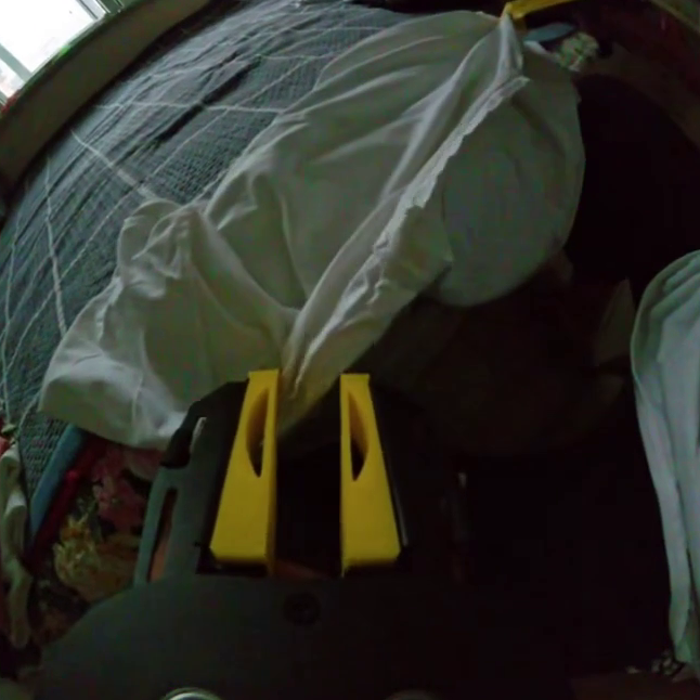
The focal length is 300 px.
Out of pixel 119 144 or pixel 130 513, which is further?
pixel 119 144

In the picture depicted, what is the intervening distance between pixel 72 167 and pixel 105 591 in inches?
50.86

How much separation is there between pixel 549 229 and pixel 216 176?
18.01 inches

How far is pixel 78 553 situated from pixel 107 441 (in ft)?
0.559

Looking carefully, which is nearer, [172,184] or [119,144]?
[172,184]

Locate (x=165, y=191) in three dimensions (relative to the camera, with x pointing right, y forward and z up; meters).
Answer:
(-0.275, 0.385, 0.255)

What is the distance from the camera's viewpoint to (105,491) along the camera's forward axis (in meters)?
0.232

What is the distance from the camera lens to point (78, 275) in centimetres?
37.6

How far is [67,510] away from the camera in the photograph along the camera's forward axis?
227 millimetres

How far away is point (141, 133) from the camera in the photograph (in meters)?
0.552

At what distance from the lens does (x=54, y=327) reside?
0.343 m

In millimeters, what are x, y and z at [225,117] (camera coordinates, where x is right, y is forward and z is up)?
(-211, 447, 438)

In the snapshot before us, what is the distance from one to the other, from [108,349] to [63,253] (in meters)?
0.454

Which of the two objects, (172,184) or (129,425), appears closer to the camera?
(129,425)

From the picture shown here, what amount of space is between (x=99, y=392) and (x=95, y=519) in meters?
0.162

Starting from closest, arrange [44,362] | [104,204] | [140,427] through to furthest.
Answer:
[140,427], [44,362], [104,204]

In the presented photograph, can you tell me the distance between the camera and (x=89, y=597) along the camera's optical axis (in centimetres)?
21.9

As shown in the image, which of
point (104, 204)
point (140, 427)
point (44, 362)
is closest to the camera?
point (140, 427)

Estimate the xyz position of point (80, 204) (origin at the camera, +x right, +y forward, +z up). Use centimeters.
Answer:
(-61.9, 50.0, 37.1)

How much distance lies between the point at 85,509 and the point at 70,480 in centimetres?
3.8

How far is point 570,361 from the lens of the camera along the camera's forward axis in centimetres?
73.5

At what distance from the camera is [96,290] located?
335mm

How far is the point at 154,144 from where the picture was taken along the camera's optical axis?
0.494 metres
